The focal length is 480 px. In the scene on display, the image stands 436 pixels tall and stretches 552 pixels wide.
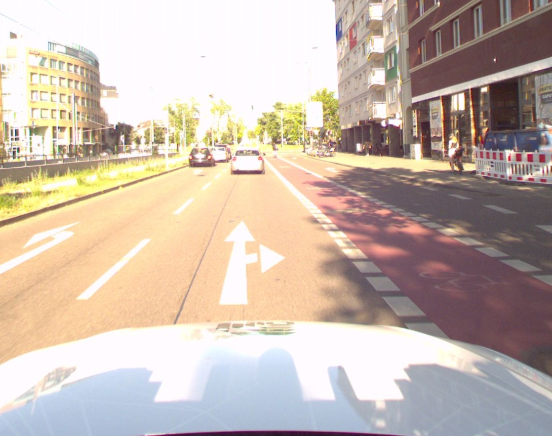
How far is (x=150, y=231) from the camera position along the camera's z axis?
8.32 meters

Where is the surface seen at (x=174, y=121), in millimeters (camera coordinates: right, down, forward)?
(-6427, -5940, 29038)

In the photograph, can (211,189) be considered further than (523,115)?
No

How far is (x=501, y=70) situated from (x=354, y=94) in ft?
107

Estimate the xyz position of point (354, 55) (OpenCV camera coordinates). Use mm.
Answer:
(8811, -18102, 52388)

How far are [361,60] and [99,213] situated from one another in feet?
143

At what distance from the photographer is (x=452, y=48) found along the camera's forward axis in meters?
26.5

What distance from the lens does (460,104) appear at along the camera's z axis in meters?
27.0

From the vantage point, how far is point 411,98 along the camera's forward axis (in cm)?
3460

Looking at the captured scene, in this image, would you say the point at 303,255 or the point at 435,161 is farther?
the point at 435,161

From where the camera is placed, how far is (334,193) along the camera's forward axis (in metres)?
14.9

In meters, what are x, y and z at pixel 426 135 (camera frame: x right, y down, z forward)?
(10.14, -5.66, 32.64)

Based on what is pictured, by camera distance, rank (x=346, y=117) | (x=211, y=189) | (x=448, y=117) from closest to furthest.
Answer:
(x=211, y=189) → (x=448, y=117) → (x=346, y=117)

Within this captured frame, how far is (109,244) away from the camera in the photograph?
7.37m

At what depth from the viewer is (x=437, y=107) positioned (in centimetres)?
2935

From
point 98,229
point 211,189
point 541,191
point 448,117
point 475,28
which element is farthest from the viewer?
point 448,117

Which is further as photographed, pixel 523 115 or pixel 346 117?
pixel 346 117

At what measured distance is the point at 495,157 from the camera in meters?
16.8

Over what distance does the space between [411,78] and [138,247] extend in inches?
1228

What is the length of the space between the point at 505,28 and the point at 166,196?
659 inches

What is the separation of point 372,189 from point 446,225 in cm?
772

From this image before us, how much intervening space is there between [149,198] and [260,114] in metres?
53.1

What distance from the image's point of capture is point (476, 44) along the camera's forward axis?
2358 centimetres
